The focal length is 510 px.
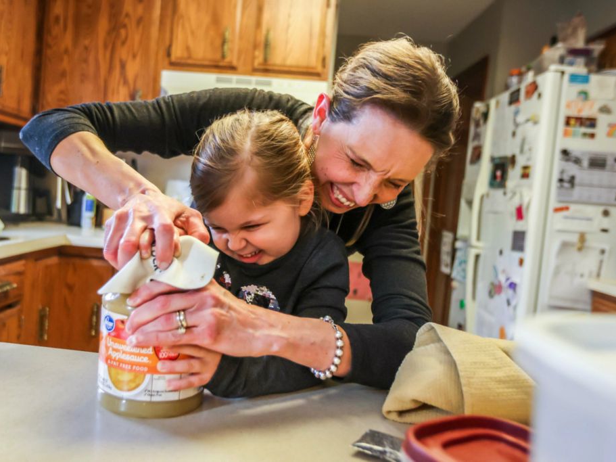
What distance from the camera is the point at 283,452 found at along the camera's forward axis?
524 millimetres

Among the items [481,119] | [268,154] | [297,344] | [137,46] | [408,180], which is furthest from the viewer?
[481,119]

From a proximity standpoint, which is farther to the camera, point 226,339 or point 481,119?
point 481,119

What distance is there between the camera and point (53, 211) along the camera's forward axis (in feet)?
9.50

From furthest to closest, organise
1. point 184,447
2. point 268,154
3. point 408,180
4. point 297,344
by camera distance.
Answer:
1. point 408,180
2. point 268,154
3. point 297,344
4. point 184,447

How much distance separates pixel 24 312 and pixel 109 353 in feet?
5.82

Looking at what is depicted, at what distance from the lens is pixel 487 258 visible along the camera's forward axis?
307 centimetres

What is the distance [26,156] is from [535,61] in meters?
2.80

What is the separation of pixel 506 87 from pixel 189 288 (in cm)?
362

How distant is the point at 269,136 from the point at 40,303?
1.77 meters

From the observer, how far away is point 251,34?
2.66 meters

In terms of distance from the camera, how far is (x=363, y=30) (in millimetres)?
4690

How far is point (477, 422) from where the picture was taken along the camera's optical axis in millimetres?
435

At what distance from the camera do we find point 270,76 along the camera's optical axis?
2659 mm

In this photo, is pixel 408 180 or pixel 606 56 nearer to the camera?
pixel 408 180

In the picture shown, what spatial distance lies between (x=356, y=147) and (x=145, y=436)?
584 millimetres

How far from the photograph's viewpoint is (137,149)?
1190 mm

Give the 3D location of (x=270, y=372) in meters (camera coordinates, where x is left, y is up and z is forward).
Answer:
(0.05, -0.19, 0.68)

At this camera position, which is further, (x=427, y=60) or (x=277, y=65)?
(x=277, y=65)

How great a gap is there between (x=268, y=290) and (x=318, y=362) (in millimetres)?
189

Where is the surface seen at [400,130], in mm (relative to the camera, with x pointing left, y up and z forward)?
(-166, 179, 915)

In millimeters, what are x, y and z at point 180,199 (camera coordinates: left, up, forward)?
(664, 166, 2714)

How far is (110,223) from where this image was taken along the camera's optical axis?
2.11 ft
